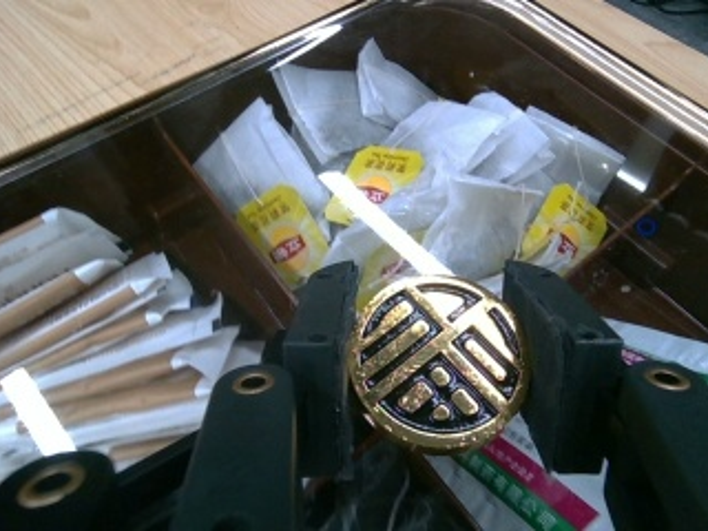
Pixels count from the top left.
Tell me how far into the scene the surface at (290, 169) sits, measured from the camera. (in centimeters)
16.3 cm

Where in the image can you see a gold-and-black medallion?
(436, 363)

Report the depth value at the surface at (138, 452). (in centimeters)
9.9 cm

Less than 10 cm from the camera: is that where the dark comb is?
not visible

